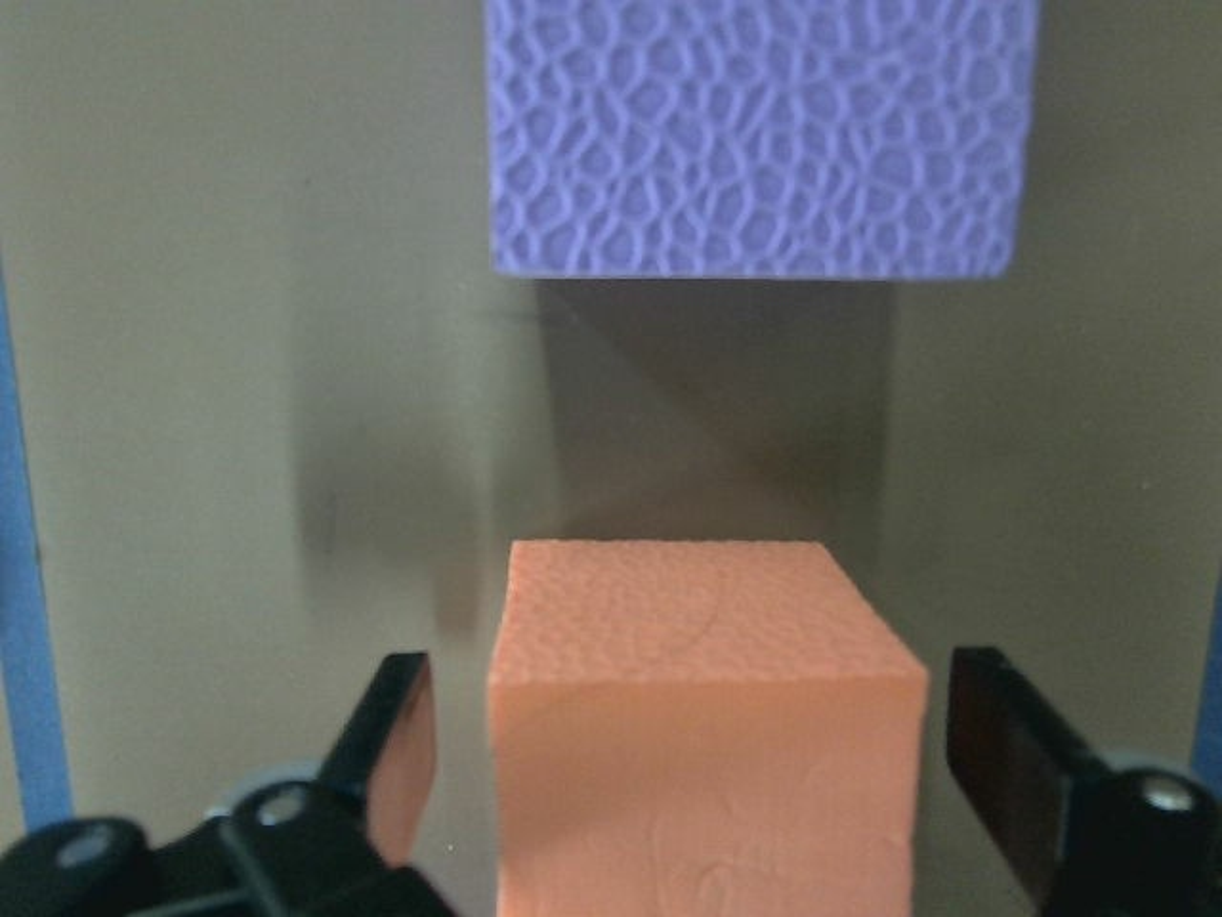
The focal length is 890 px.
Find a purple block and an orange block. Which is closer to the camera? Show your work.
Purple block: pixel (680, 138), depth: about 9.2 cm
Orange block: pixel (707, 707), depth: about 11.6 cm
Compare the depths: 9.2 < 11.6
Closer to the camera: purple block
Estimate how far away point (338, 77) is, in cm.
15.0
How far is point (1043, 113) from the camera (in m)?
0.157
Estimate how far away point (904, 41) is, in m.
0.091
